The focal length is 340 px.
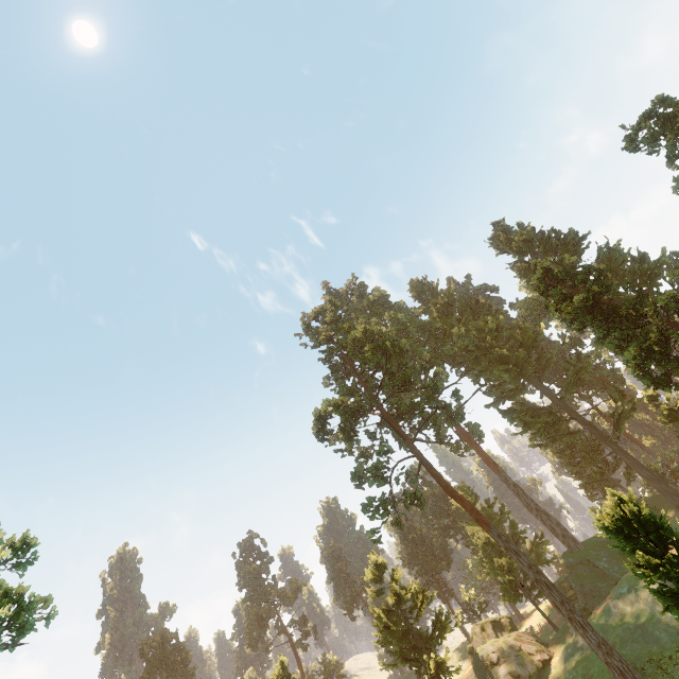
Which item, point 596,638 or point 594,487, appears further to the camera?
point 594,487

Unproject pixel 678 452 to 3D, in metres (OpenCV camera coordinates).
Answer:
(54.04, 18.01, 54.12)

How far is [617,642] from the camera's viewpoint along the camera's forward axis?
89.4 ft

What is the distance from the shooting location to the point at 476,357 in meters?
52.0

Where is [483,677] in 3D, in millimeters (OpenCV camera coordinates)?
(13841, 32534, 32688)

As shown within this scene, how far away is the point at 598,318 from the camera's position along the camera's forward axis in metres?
25.8

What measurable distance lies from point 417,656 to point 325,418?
1039 inches

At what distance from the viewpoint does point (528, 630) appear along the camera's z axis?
156 feet

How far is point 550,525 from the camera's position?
41.6 meters

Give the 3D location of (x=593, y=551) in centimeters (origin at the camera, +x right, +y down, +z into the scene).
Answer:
(2872, 2392, 3838)

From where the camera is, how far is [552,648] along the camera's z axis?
3481 cm

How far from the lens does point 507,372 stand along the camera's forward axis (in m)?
47.8

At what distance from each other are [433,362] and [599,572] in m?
29.1

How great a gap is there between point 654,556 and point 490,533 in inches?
856

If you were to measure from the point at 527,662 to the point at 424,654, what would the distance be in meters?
9.31

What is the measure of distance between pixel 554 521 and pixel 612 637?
1434 centimetres

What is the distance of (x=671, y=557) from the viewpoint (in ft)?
34.2

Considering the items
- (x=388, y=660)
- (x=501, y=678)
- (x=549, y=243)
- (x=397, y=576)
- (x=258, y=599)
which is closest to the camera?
(x=501, y=678)

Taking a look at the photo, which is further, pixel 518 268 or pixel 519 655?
pixel 518 268

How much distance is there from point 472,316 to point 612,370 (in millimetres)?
25204

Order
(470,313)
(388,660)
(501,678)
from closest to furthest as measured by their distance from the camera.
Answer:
(501,678) < (470,313) < (388,660)

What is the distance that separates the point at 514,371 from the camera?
160 ft
